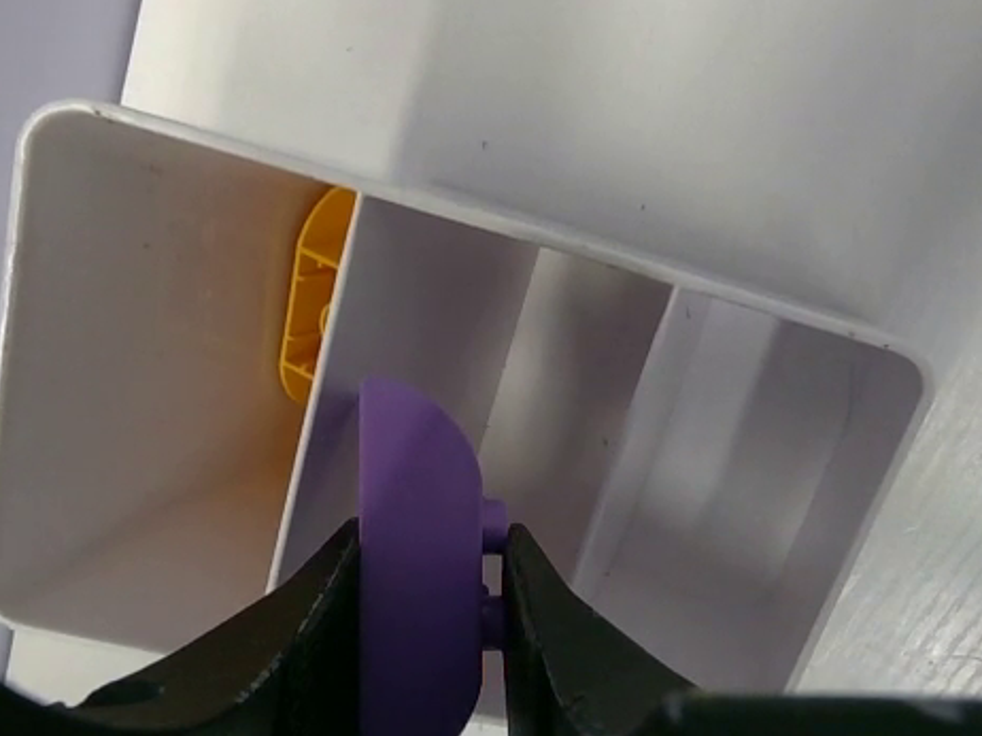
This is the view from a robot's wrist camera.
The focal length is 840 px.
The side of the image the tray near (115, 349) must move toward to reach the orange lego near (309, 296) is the right.
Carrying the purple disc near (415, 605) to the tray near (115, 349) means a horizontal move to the left in the frame.
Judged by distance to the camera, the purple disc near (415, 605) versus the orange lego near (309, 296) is closer.
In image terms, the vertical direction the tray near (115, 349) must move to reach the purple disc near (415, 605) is down.
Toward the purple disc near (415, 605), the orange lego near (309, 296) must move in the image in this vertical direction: down.
